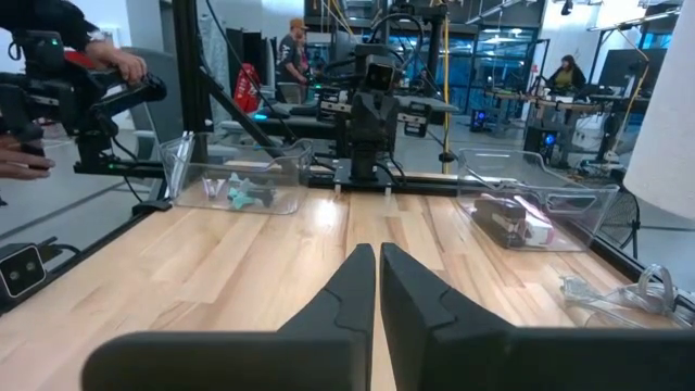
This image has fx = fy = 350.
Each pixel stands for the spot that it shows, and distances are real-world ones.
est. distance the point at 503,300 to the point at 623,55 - 214.3 inches
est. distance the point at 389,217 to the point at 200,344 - 24.0 inches
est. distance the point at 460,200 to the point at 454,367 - 28.1 inches
